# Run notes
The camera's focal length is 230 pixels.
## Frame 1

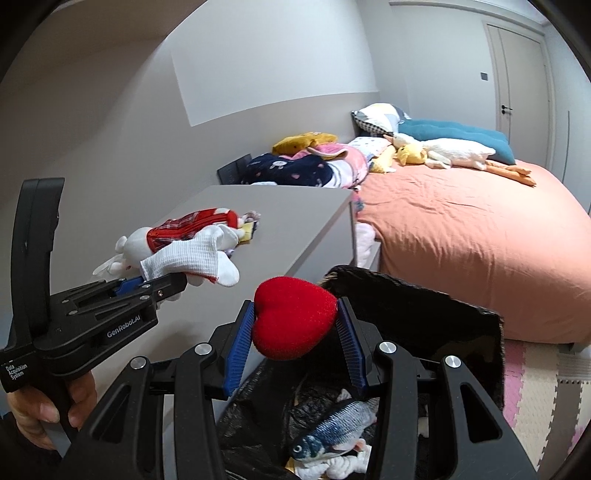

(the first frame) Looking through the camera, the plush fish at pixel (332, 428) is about 28cm away.
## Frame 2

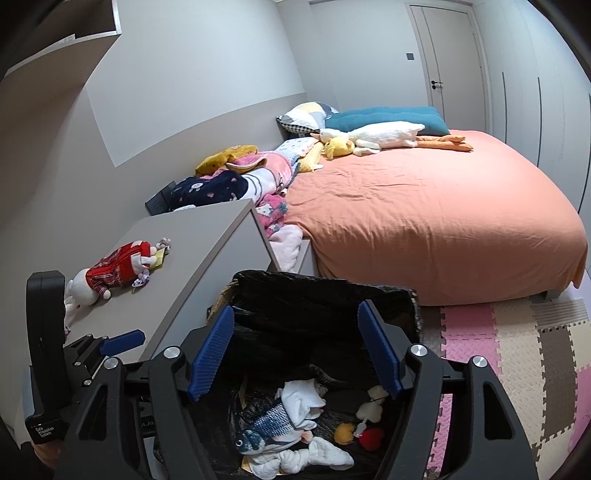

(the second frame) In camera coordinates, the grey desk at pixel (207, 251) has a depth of 38cm.
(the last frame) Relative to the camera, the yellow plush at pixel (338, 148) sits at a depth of 136cm.
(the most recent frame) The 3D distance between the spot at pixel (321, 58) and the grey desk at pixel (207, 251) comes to 293cm.
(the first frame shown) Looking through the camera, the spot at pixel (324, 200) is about 44cm away.
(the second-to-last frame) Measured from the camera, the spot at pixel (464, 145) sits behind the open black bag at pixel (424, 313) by 79cm.
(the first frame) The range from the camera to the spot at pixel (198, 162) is 66cm.
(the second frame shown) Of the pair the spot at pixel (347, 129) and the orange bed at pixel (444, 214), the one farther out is the spot at pixel (347, 129).
